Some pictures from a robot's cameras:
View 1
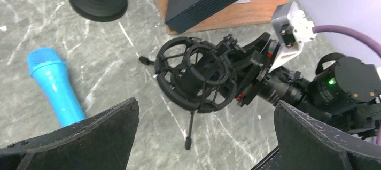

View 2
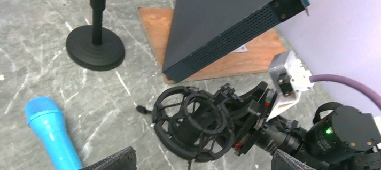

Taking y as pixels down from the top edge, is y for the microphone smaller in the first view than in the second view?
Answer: yes
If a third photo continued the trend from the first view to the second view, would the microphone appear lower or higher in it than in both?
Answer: lower
